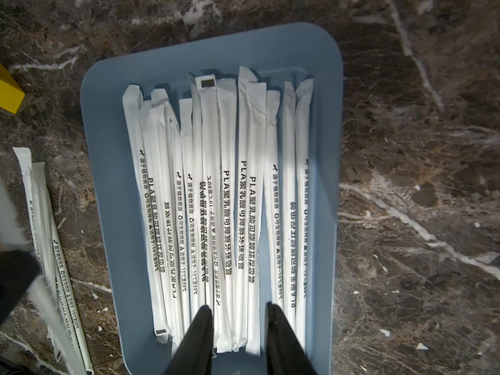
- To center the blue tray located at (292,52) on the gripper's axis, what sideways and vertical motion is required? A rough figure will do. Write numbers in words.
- Right: four centimetres, up: ten centimetres.
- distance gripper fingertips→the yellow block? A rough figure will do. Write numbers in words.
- Thirty-one centimetres.
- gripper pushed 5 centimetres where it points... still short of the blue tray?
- Yep.
